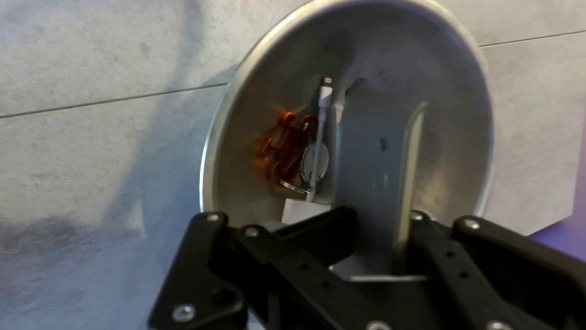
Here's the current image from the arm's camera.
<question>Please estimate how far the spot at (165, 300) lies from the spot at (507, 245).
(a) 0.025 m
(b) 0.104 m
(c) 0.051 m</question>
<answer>b</answer>
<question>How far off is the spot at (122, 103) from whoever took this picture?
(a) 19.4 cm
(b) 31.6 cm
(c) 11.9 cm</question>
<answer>a</answer>
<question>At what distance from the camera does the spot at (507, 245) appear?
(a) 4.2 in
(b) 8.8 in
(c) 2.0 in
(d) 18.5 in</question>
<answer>a</answer>
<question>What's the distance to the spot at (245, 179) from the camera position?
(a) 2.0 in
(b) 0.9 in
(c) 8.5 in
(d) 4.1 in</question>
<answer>c</answer>
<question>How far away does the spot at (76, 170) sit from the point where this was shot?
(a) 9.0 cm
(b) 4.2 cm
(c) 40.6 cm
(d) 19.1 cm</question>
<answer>d</answer>
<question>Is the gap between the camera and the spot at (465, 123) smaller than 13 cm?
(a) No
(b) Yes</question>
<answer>a</answer>
